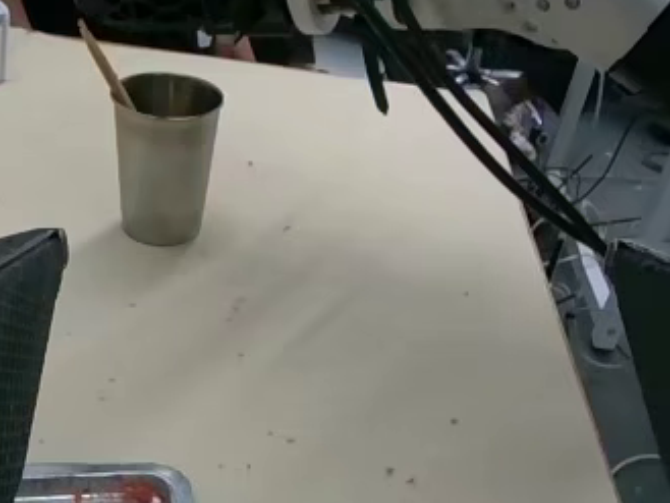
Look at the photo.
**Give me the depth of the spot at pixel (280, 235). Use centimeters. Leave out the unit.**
47.8

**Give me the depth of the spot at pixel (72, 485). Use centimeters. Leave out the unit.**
29.2

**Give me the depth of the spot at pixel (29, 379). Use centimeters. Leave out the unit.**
8.8

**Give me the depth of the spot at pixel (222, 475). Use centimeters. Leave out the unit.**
31.8

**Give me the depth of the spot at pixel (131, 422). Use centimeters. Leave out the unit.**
33.3

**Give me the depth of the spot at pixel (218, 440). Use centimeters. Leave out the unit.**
33.2

